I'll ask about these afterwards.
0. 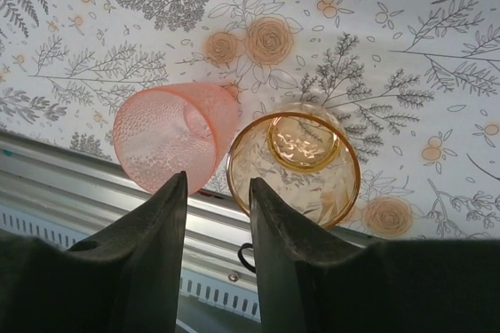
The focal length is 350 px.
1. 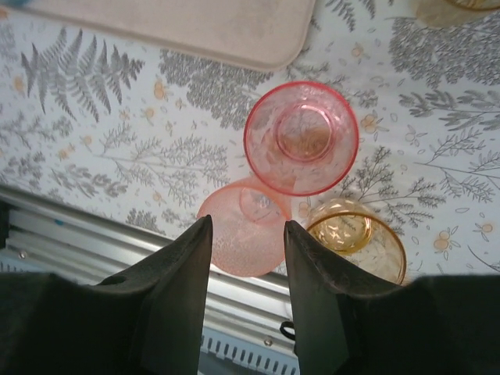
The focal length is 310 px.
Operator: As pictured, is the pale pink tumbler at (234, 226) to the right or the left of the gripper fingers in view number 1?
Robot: Left.
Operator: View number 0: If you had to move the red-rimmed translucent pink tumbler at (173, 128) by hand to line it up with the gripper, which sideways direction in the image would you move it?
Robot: Right.
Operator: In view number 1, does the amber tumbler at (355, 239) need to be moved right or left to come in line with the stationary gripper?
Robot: Left.
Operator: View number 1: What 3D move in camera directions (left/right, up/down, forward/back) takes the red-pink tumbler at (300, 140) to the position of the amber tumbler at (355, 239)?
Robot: 0.059 m to the right, then 0.102 m down, then 0.011 m forward.
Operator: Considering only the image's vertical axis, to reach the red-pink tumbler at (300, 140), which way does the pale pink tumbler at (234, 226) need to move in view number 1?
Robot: Up.
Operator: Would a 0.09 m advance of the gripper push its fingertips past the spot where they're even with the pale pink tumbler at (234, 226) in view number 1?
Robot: Yes.
